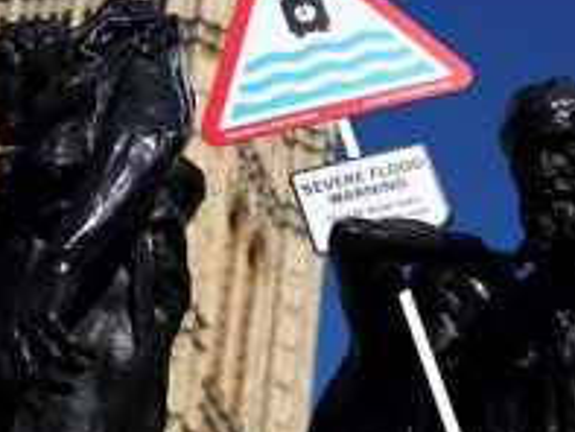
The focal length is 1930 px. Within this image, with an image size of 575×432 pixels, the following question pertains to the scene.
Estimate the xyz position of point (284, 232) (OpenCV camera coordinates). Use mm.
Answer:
(-74, 381, 46208)

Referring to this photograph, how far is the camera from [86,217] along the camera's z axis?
11.4 ft

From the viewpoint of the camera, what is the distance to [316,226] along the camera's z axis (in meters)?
4.41

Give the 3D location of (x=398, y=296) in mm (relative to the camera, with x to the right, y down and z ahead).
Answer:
(225, 163, 3940)

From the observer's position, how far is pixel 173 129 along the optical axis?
12.1 ft

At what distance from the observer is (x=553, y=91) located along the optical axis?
12.8 ft

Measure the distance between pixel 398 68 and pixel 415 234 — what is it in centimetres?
94

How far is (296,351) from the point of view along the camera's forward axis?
4569 cm

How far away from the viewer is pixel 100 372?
3.53m

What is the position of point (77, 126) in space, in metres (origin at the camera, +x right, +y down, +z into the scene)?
(-0.42, -0.18, 3.83)

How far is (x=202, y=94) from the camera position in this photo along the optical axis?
133ft

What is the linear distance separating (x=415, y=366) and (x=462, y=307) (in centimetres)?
19

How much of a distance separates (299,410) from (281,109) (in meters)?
41.6

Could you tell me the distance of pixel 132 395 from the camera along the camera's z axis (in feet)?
11.7

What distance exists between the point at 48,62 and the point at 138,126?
0.41 meters

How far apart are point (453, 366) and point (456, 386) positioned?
6cm

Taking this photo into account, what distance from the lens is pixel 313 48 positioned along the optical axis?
16.3 ft

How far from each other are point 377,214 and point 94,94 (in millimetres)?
798
